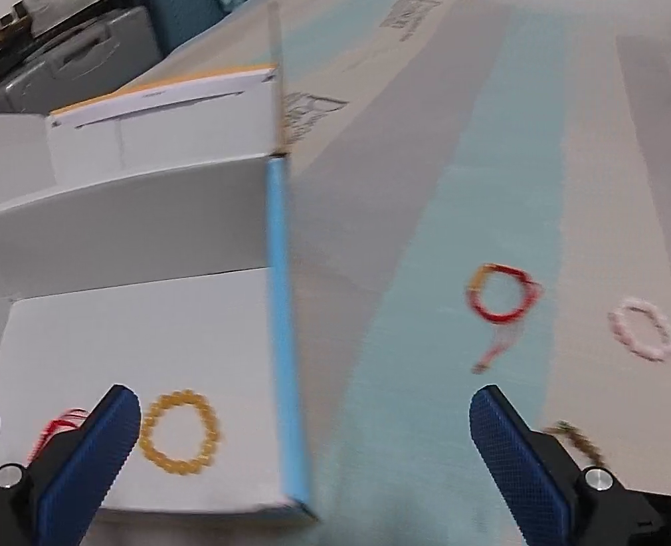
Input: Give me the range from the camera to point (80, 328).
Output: 33.5 cm, roughly.
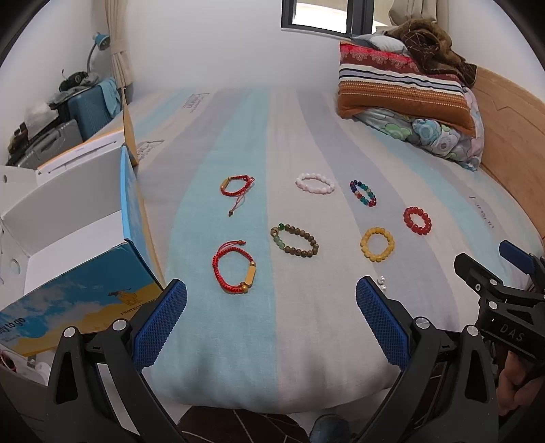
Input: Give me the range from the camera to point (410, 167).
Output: 53.3 cm, roughly.
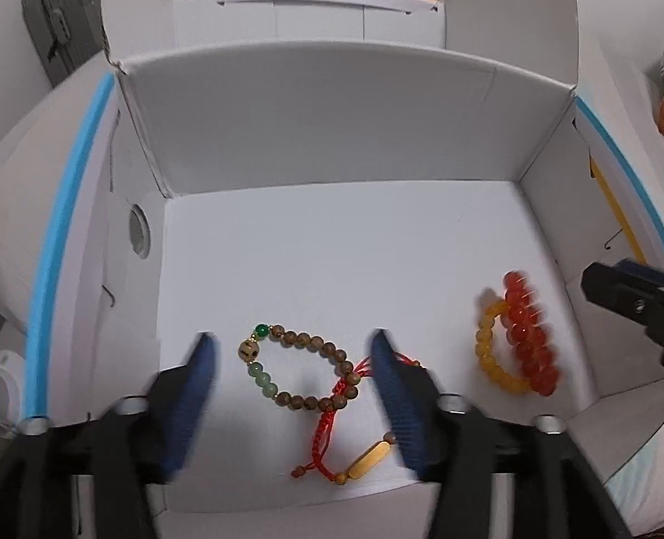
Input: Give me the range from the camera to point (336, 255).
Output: 23.7 cm, roughly.
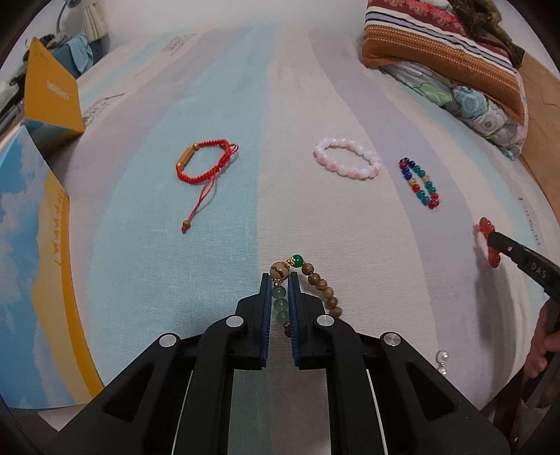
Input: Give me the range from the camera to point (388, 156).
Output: 24.4 cm, roughly.
